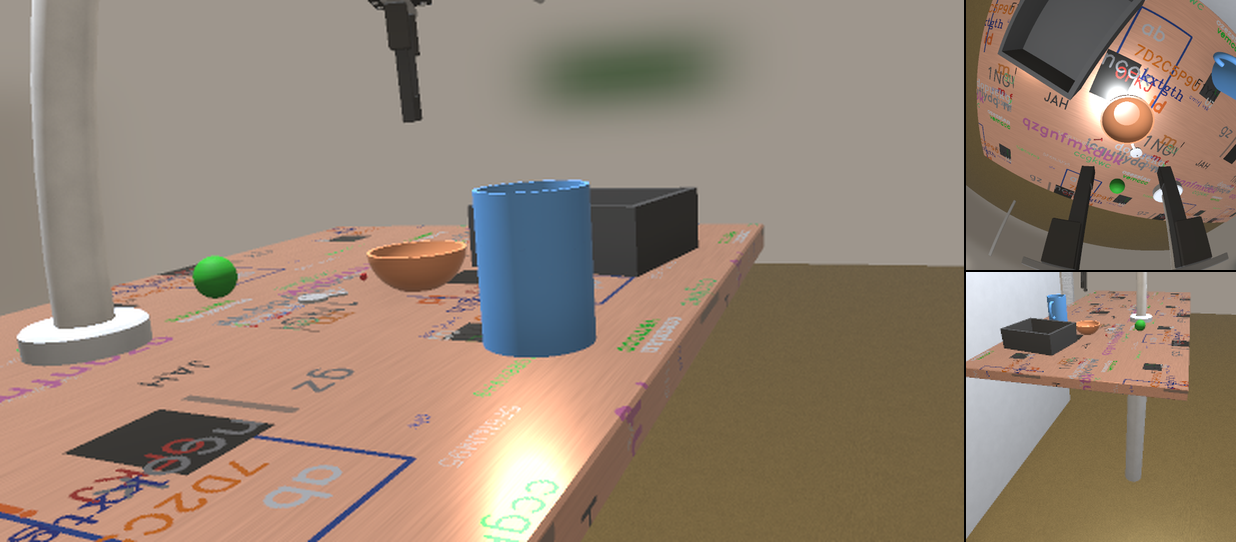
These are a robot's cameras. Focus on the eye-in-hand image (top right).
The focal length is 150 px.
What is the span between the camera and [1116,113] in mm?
264

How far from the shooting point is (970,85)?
1.206 m

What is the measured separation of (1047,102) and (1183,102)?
26.7 centimetres

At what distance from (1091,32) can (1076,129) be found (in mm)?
188

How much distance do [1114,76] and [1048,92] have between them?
129mm

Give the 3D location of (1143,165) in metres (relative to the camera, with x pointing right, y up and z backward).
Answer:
(0.099, -0.074, -0.332)

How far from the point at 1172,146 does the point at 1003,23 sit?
451 millimetres

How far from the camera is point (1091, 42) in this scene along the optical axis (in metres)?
0.201

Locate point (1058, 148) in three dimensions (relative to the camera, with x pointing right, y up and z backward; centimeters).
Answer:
(-9.9, -3.3, -33.4)

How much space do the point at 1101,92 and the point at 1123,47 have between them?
3.43 inches

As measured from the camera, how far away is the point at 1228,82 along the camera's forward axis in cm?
15.3

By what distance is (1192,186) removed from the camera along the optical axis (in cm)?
36.5

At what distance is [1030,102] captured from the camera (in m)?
0.276

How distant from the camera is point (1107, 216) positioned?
227.6 cm

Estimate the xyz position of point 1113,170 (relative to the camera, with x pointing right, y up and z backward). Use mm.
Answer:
(31, -88, -352)

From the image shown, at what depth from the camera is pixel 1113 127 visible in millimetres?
269

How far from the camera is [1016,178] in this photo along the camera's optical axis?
201.5cm

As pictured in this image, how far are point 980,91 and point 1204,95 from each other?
0.516 metres
